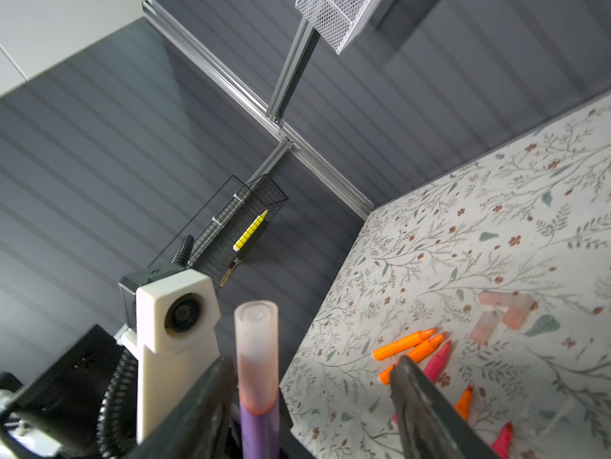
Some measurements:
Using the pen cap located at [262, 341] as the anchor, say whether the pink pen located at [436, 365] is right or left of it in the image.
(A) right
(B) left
(A) right
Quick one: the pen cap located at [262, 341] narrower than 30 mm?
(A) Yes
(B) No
(A) Yes
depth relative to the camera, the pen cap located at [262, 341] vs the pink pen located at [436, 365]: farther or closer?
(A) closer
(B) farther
(A) closer
